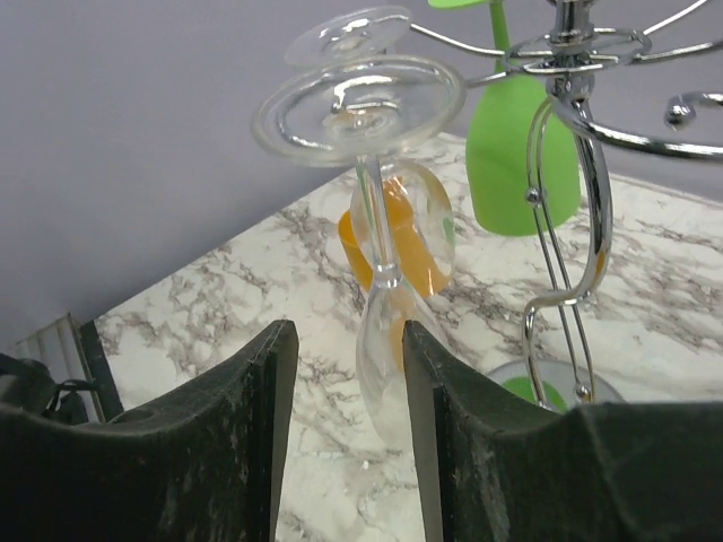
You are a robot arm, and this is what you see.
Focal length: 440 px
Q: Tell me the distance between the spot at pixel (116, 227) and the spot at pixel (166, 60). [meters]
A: 0.262 m
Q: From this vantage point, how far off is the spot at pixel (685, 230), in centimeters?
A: 53.1 cm
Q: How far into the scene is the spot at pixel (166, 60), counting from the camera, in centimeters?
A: 63.4 cm
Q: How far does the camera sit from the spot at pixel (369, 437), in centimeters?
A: 42.4 cm
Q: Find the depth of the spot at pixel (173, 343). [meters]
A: 0.594 m
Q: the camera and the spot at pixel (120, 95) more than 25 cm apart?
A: Yes
